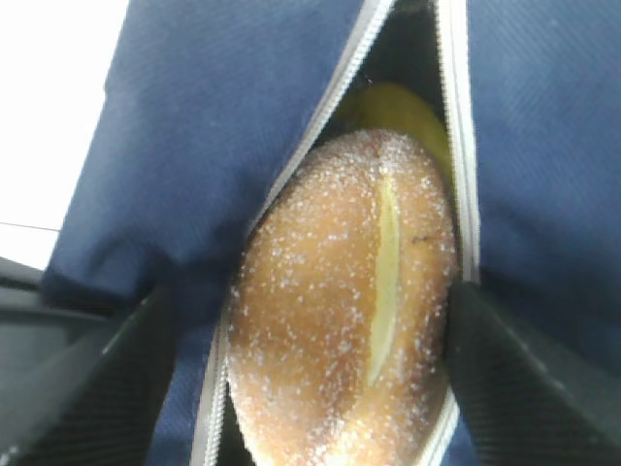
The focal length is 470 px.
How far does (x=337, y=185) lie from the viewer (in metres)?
0.111

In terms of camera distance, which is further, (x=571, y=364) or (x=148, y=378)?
(x=148, y=378)

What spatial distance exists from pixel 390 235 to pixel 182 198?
1.88 inches

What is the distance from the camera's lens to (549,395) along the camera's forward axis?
0.074m

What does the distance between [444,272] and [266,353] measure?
4.6 centimetres

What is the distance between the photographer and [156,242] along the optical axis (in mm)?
110

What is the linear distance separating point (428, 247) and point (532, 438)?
45 mm

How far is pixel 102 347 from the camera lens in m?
0.086

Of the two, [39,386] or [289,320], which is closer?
[39,386]

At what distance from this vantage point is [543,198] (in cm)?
10.3

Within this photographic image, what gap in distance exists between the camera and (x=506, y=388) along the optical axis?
8.9cm

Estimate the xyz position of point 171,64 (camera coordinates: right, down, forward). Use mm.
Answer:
(-28, -30, 94)

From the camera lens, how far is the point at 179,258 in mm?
113

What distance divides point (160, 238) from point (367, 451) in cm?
6.7

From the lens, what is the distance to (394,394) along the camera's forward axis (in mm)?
108

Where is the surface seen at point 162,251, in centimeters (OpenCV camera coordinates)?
(-3.5, 0.9, 11.1)
